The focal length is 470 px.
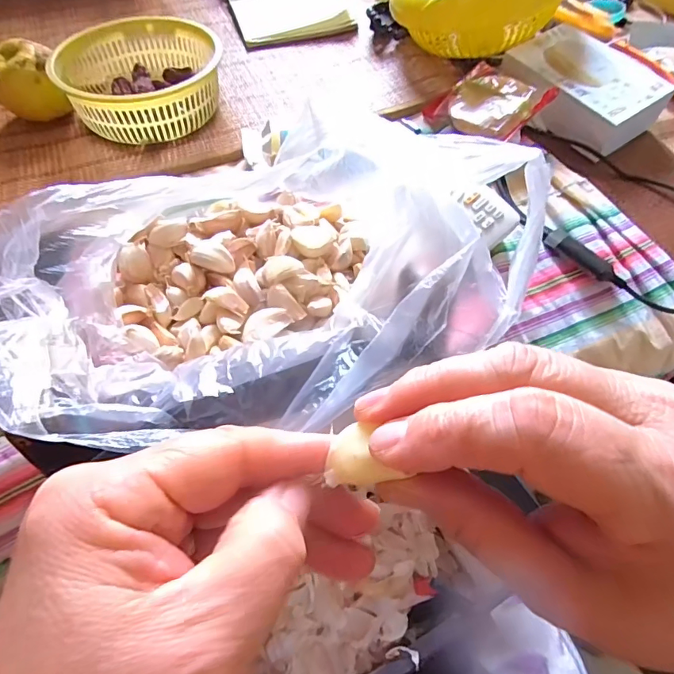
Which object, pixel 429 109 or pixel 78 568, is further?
pixel 429 109

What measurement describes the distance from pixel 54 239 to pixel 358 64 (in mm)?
387

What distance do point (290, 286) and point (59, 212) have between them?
0.146 m

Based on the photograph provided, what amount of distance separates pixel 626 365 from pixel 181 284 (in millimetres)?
345

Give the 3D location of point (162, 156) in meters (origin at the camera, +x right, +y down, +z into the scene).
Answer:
(-0.163, -0.168, 0.438)

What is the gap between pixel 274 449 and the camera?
0.469 ft

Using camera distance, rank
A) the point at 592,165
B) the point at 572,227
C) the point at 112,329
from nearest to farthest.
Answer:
the point at 112,329 < the point at 572,227 < the point at 592,165

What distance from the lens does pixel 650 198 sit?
16.65 inches

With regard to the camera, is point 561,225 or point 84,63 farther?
point 84,63

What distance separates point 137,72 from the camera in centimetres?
49.1

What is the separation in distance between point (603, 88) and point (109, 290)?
0.459m

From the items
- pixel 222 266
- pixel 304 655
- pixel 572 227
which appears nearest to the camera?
pixel 304 655

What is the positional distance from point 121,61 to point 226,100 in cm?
11.6

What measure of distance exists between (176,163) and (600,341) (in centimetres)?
39.2

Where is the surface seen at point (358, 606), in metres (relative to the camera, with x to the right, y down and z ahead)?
(0.012, 0.157, 0.273)

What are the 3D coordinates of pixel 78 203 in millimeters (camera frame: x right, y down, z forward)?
(-137, -71, 250)

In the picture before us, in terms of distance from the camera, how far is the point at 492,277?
0.205 metres

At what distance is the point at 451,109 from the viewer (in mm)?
459

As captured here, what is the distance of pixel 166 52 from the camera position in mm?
488

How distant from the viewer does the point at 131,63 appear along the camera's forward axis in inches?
19.28

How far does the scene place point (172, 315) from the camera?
1.084ft

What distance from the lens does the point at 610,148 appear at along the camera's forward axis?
427 mm
